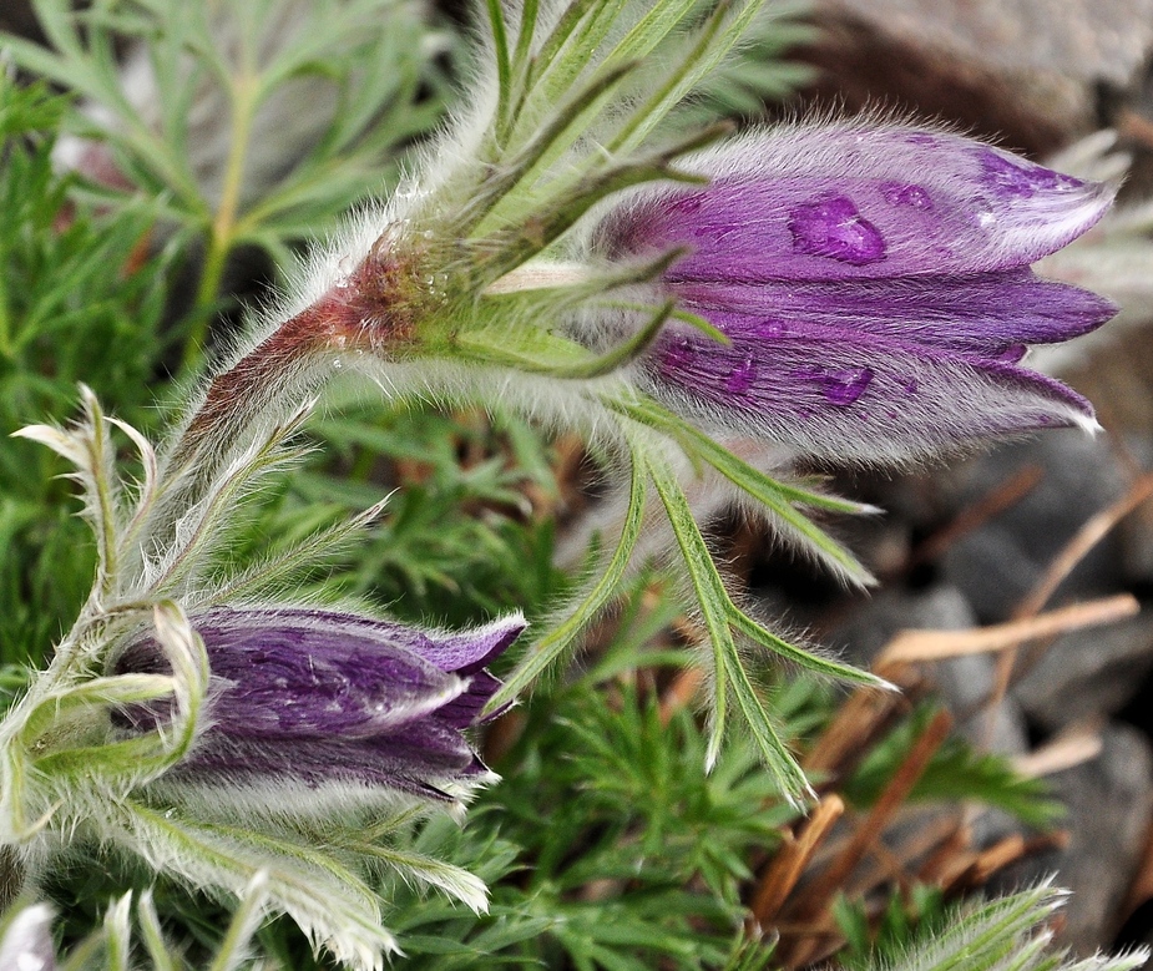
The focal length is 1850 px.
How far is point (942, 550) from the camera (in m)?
0.218
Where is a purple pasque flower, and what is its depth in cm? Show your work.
Location: (863, 289)
Endpoints: (593, 244), (1113, 308)
Span in pixels = sqrt((1113 - 593)^2 + (308 - 244)^2) = 524 px
True span ≈ 3.5 cm
Depth = focal length * true span / span in pixels = 1850 * 3.5 / 524 = 12.4 cm
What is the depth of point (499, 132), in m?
0.124
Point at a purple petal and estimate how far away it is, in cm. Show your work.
Location: (855, 210)
Endpoints: (601, 224), (1109, 198)
Span in pixels = sqrt((1109 - 601)^2 + (224 - 198)^2) = 509 px
True span ≈ 3.4 cm
Depth = focal length * true span / span in pixels = 1850 * 3.4 / 509 = 12.4 cm
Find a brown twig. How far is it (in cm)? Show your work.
Location: (1007, 631)
Endpoints: (883, 656), (1139, 606)
Span in pixels = sqrt((1139 - 883)^2 + (656 - 606)^2) = 261 px
True span ≈ 2.5 cm
Depth = focal length * true span / span in pixels = 1850 * 2.5 / 261 = 17.7 cm
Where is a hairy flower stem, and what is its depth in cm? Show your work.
Location: (301, 354)
Endpoints: (171, 466), (405, 272)
Span in pixels = sqrt((405 - 171)^2 + (466 - 272)^2) = 304 px
True span ≈ 2.1 cm
Depth = focal length * true span / span in pixels = 1850 * 2.1 / 304 = 12.8 cm
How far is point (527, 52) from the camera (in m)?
0.123
